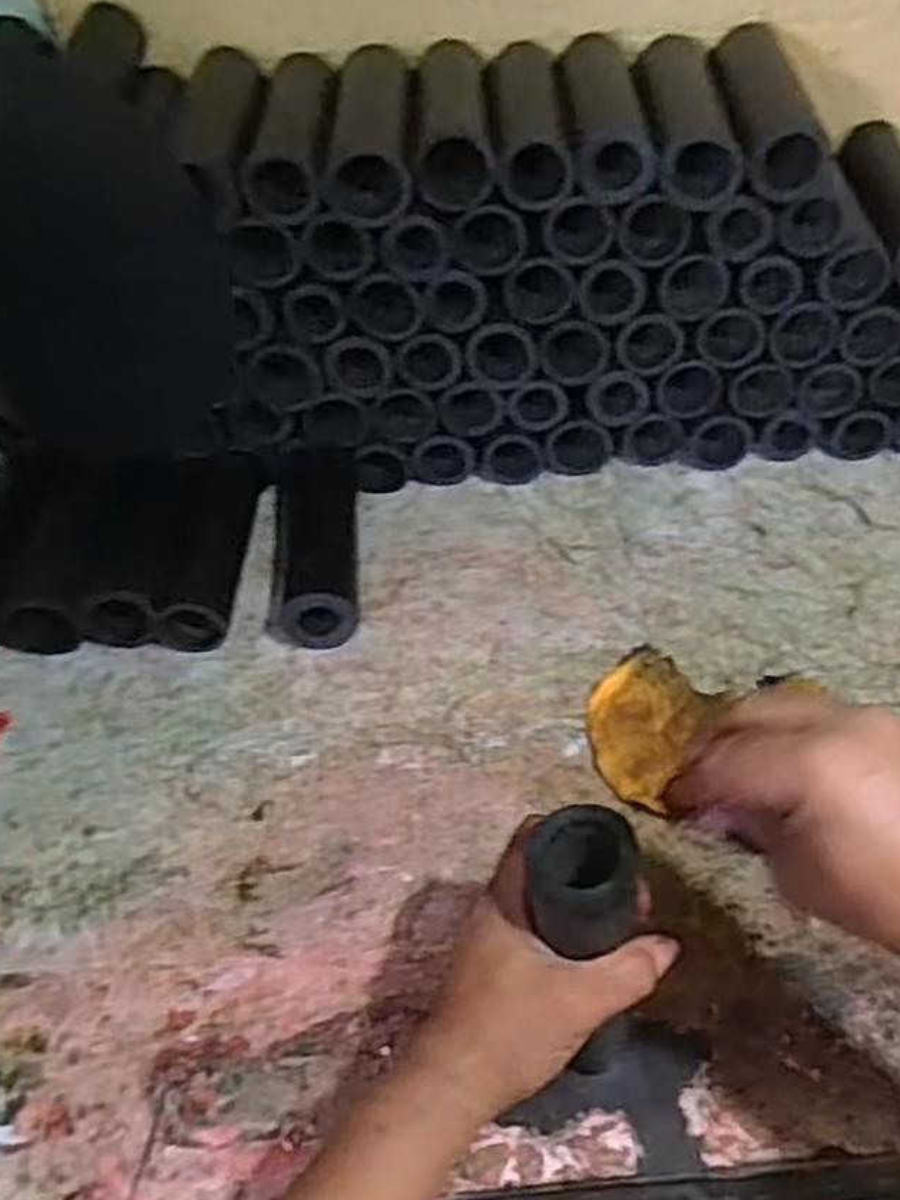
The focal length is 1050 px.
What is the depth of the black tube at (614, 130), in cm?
78.3
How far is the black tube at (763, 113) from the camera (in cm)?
78.4
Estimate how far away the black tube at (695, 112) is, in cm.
78.7
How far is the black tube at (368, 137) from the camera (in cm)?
77.5
